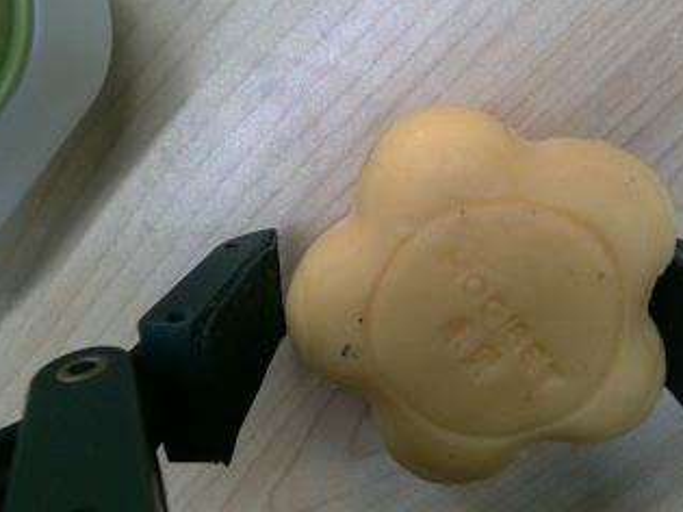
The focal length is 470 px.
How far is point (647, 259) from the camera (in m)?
0.07
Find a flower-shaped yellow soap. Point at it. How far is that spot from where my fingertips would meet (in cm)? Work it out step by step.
Where the fingertips would meet: pixel (445, 283), depth: about 11.4 cm
Flower-shaped yellow soap: pixel (467, 300), depth: about 6.6 cm
Ahead = object depth - fingertip depth = 6.6 - 11.4 = -4.8 cm
Right of the fingertips: about -0.1 cm
Down from the fingertips: about -0.1 cm
Distance = sqrt(ahead^2 + right^2 + down^2) = sqrt((-4.8)^2 + (-0.1)^2 + (-0.1)^2) = 4.8 cm
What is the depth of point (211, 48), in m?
0.09
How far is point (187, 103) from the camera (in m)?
0.10
